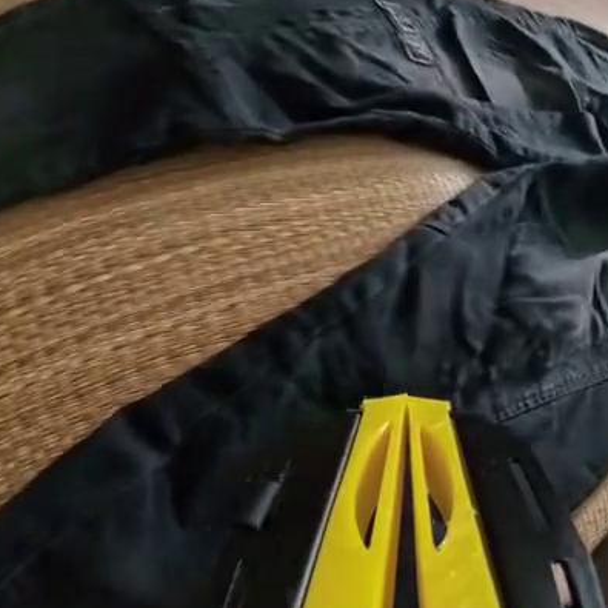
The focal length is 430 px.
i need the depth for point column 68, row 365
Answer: 22.8 cm or so.
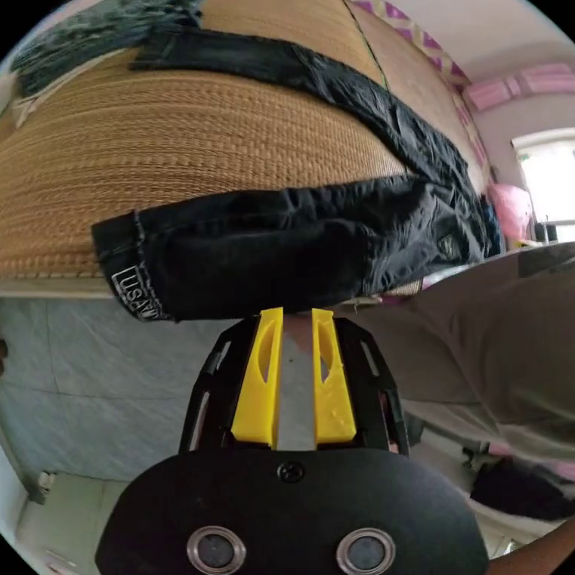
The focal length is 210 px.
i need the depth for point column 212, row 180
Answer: 26.2 cm or so.
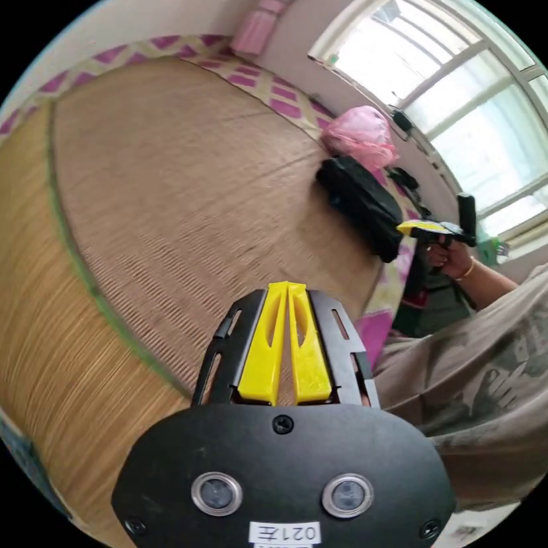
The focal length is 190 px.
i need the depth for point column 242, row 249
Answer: 46.2 cm or so.
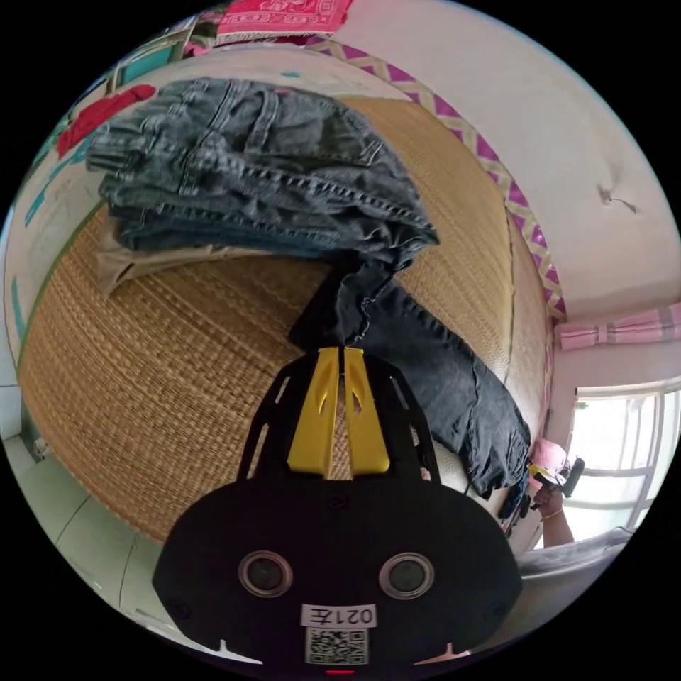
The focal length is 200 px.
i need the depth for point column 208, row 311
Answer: 20.4 cm or so.
